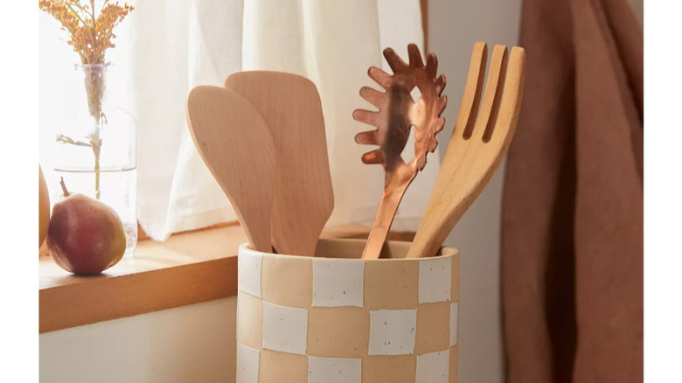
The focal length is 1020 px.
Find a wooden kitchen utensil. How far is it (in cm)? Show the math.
Location: (473, 143)
Opposite edges: (426, 255), (513, 47)
Size in the image = sqrt((513 - 426)^2 + (255 - 47)^2) = 225 px
Real size ≈ 15.2 cm
Depth = focal length * real size / size in the image = 1020 * 15.2 / 225 = 68.9 cm
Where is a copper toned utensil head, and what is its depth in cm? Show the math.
Location: (399, 129)
Opposite edges: (376, 257), (416, 45)
Size in the image = sqrt((416 - 376)^2 + (257 - 45)^2) = 216 px
Real size ≈ 15.5 cm
Depth = focal length * real size / size in the image = 1020 * 15.5 / 216 = 73.2 cm
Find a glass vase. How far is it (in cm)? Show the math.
Location: (98, 149)
Opposite edges: (80, 65), (126, 255)
Size in the image = sqrt((126 - 80)^2 + (255 - 65)^2) = 195 px
Real size ≈ 14.5 cm
Depth = focal length * real size / size in the image = 1020 * 14.5 / 195 = 75.8 cm
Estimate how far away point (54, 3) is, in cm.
73.8
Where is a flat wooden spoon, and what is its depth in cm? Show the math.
Location: (293, 155)
Opposite edges: (277, 73), (312, 254)
Size in the image = sqrt((312 - 277)^2 + (254 - 73)^2) = 184 px
Real size ≈ 13.7 cm
Depth = focal length * real size / size in the image = 1020 * 13.7 / 184 = 75.9 cm
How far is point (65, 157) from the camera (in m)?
0.757
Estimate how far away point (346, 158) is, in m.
0.840
